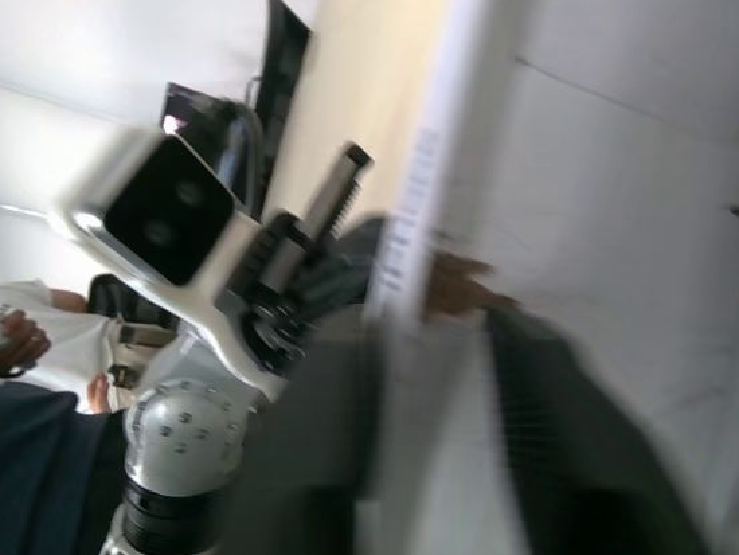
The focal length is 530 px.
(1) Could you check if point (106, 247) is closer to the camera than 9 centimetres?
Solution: Nope
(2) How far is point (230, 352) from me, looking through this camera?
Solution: It's 19.3 centimetres away.
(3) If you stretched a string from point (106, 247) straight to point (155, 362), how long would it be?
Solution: I'd say 13.1 centimetres.
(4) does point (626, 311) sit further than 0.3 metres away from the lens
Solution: Nope
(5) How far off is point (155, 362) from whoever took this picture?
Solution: Roughly 28.5 centimetres from the viewpoint.
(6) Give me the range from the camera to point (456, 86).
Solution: Maybe 9.1 centimetres.
